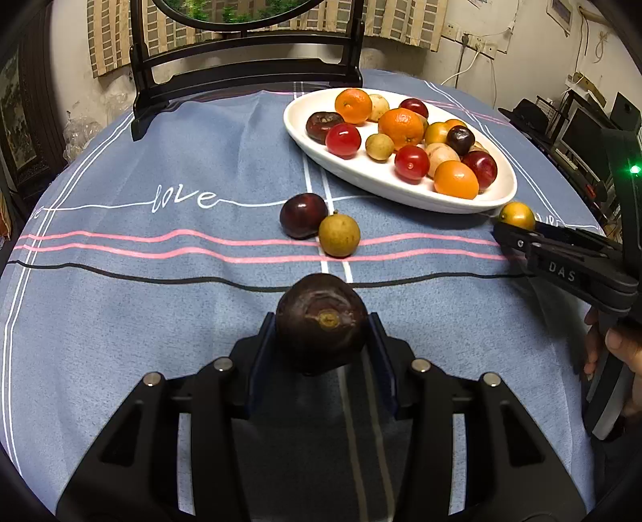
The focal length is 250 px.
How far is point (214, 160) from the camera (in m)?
0.203
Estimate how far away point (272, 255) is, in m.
0.151
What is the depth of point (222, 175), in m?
0.191
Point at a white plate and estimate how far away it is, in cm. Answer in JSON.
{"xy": [377, 178], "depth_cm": 14.9}
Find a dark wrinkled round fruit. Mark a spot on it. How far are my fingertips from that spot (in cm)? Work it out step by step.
Where the fingertips would meet: at (320, 319), depth ≈ 13.1 cm
Dark wrinkled round fruit: at (322, 316), depth ≈ 10.5 cm
Ahead = object depth - fingertip depth = 10.5 - 13.1 = -2.6 cm
Right of the fingertips ≈ 0.1 cm
Down from the fingertips ≈ -0.8 cm
Straight-line distance = √(ahead² + right² + down²) = √((-2.6)² + 0.1² + (-0.8)²) = 2.7 cm
